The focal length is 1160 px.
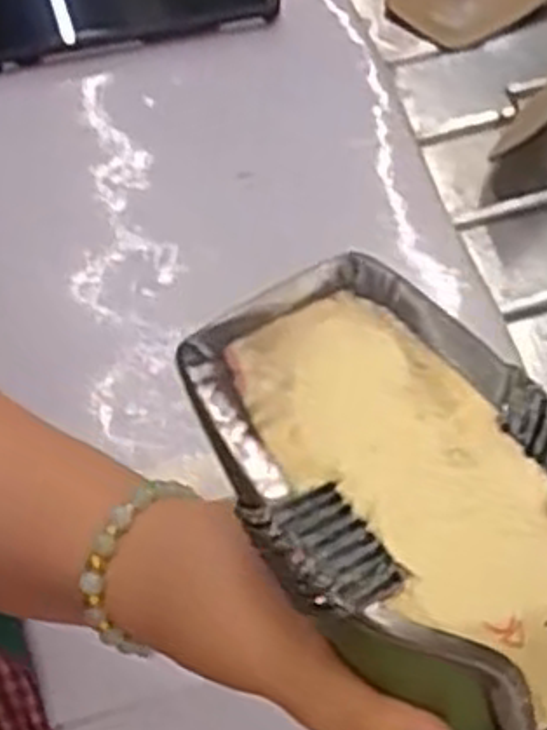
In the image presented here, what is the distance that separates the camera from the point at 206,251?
25.63 inches

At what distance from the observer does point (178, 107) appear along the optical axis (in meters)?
0.645

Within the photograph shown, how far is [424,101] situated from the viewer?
693 millimetres

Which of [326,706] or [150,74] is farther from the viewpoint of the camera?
[150,74]

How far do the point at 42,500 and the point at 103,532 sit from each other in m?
0.025

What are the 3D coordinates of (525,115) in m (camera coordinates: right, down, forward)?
(0.144, -0.140, 0.678)

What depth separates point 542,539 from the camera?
28.0cm

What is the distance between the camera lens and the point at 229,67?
64.4 centimetres

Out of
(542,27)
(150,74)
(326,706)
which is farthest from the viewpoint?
(542,27)

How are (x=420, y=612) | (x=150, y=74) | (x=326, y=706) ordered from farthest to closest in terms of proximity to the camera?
(x=150, y=74), (x=326, y=706), (x=420, y=612)

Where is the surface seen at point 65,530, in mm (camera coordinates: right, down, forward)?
(-64, 51, 354)

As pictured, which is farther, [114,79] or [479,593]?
[114,79]

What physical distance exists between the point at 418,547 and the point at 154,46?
443mm

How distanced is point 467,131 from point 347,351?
41.3 centimetres

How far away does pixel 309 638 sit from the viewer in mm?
309

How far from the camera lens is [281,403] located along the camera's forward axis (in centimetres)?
27.9

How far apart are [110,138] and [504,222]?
217 mm

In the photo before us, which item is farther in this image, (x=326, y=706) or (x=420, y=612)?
(x=326, y=706)

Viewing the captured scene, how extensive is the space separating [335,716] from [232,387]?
0.097 metres

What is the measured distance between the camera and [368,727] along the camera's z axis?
301 mm

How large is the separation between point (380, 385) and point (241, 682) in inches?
3.91

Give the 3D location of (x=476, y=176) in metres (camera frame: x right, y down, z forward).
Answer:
(0.112, -0.102, 0.651)

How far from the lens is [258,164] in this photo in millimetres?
625
